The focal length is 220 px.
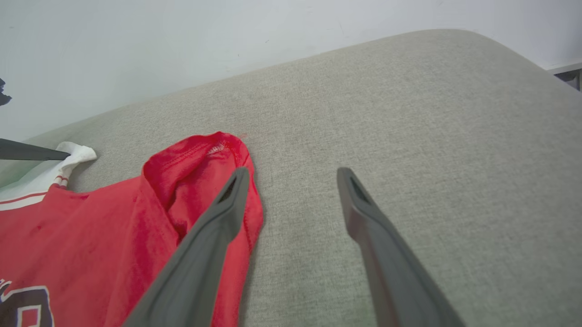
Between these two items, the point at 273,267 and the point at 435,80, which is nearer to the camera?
the point at 273,267

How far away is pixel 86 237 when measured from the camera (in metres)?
0.173

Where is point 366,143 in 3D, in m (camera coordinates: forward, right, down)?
(0.198, 0.068, -0.016)

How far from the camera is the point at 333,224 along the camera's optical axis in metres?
0.159

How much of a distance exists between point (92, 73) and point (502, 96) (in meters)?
0.736

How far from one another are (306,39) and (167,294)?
0.538 meters

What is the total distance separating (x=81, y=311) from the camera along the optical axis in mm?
147

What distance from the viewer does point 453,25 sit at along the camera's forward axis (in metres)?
0.494

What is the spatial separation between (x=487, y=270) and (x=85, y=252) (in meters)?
0.281

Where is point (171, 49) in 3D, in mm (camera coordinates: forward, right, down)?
(481, -259, -246)

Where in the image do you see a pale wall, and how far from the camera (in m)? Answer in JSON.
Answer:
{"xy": [182, 36], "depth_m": 0.465}

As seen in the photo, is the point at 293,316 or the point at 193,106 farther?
the point at 193,106

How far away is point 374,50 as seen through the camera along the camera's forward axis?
31.4 centimetres

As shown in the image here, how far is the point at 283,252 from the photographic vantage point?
6.05 inches

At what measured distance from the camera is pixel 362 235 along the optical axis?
7.9cm

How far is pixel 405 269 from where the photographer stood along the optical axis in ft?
0.202

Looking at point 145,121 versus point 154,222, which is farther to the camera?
point 145,121

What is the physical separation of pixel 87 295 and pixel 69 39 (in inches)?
21.97
